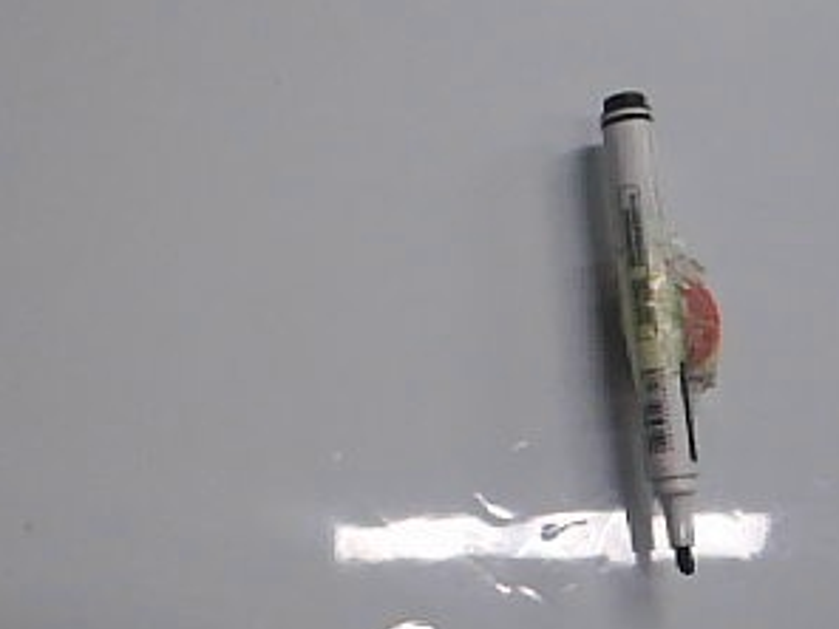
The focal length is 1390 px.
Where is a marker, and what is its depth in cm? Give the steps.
Location: (636, 213)
Endpoints: (627, 95), (680, 571)
Span in pixels = sqrt((680 - 627)**2 + (571 - 95)**2) = 479 px
Real span ~ 13.6 cm
Distance = focal length * real span / span in pixels = 1390 * 13.6 / 479 = 39.5 cm
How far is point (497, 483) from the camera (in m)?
0.396
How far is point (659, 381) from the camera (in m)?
0.384
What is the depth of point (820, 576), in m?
0.405
